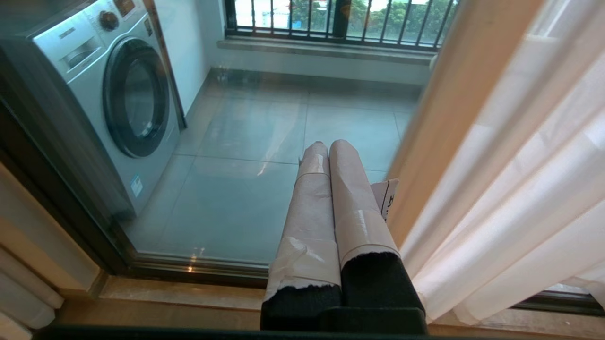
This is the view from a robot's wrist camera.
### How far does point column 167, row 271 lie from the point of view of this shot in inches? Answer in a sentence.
The depth of point column 167, row 271 is 42.2 in.

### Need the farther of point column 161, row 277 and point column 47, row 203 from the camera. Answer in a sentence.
Of point column 161, row 277 and point column 47, row 203, the one sitting further away is point column 161, row 277.

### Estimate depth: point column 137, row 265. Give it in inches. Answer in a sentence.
The camera sees point column 137, row 265 at a depth of 41.8 in.

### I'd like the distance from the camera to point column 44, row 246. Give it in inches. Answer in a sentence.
Relative to the camera, point column 44, row 246 sits at a depth of 31.0 in.

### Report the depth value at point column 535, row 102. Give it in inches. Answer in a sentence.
From where the picture was taken, point column 535, row 102 is about 18.3 in away.

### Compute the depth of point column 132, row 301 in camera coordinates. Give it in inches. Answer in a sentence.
The depth of point column 132, row 301 is 40.5 in.

